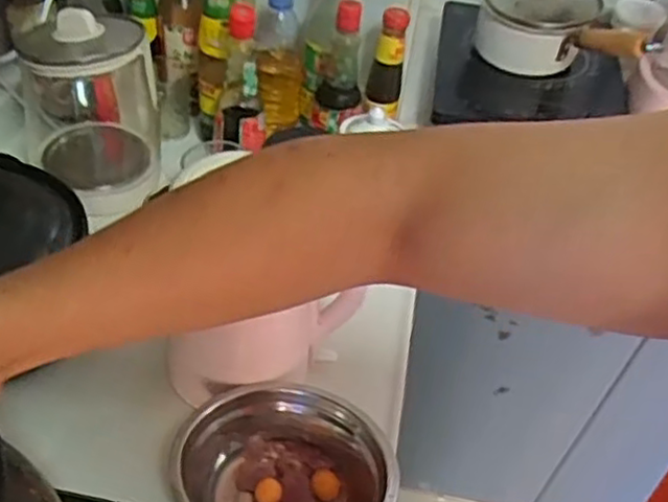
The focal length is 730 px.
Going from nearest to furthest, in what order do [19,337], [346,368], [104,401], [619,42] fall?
[19,337] → [104,401] → [346,368] → [619,42]

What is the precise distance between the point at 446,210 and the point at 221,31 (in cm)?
65.7

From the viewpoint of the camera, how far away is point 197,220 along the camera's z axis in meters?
0.37

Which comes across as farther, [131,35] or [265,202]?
[131,35]

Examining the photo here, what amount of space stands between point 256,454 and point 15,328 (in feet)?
1.21

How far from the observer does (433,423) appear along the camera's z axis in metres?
1.31

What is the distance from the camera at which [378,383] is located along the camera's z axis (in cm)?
80.1

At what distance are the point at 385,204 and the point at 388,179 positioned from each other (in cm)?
1.2

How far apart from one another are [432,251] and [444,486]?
45.45 inches

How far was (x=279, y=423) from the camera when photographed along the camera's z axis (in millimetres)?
720

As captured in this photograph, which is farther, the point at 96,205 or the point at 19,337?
the point at 96,205

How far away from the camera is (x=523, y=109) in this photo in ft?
3.71

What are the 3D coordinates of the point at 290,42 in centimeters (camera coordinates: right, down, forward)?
(-6.2, -27.5, 104.7)

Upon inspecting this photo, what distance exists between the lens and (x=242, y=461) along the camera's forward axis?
2.172 feet

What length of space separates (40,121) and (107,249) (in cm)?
71.7

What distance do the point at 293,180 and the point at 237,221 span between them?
0.03 m

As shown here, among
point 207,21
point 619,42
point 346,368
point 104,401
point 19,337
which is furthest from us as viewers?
point 619,42

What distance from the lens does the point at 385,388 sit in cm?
80.6

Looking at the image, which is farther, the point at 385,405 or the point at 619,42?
the point at 619,42

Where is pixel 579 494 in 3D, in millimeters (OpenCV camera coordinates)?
(480, 477, 1405)

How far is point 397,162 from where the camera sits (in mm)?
372

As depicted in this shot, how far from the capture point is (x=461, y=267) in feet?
1.18

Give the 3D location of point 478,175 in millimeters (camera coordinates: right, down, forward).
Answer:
(66, -33, 352)
